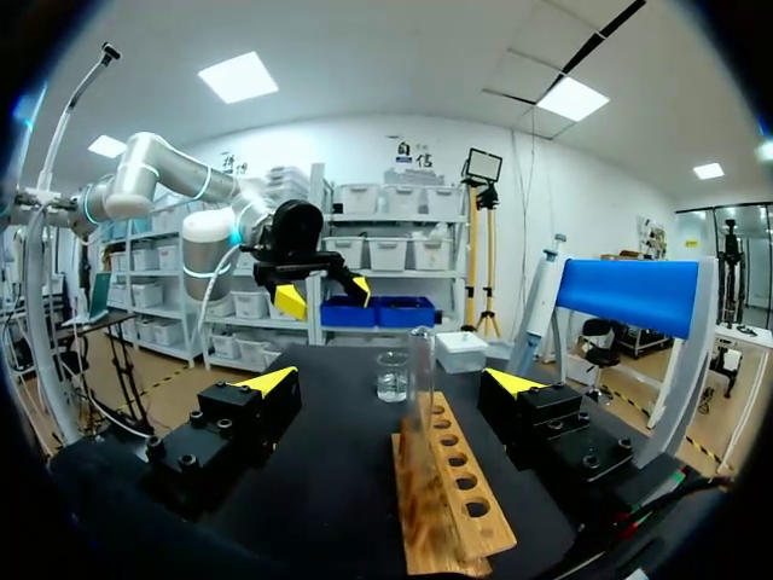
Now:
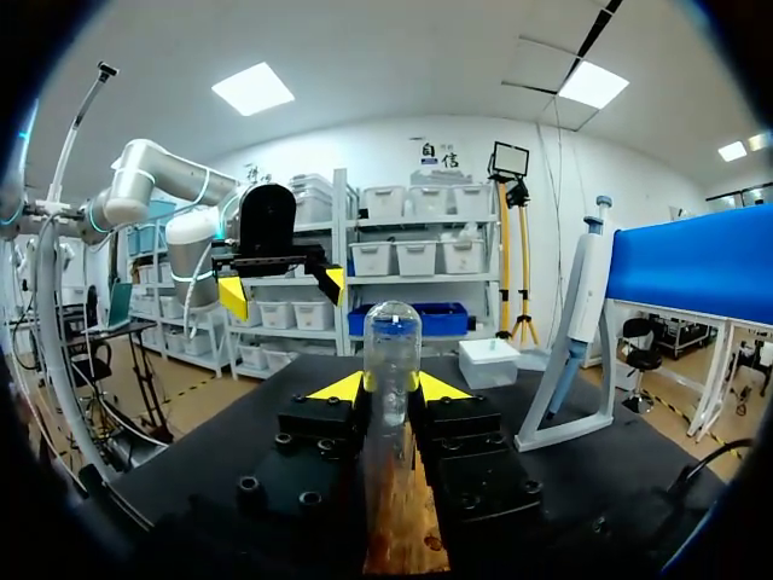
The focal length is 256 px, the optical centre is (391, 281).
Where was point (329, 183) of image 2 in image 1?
[305, 176]
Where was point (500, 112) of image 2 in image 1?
[477, 117]
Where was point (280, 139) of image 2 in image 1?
[259, 129]
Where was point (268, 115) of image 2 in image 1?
[250, 104]
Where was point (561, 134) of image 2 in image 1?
[534, 142]
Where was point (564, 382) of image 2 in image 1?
[522, 369]
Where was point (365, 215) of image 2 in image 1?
[339, 210]
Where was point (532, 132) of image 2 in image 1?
[506, 137]
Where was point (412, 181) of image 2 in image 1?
[386, 179]
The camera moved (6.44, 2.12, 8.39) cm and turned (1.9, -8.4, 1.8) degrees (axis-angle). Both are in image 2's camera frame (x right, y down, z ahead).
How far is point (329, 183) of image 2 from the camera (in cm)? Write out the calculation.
In image 1: (305, 176)
Lens distortion: too large to triangulate
Depth ≈ 205.1 cm
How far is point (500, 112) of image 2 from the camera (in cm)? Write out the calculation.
In image 1: (477, 117)
Lens distortion: too large to triangulate
Depth ≈ 207.0 cm
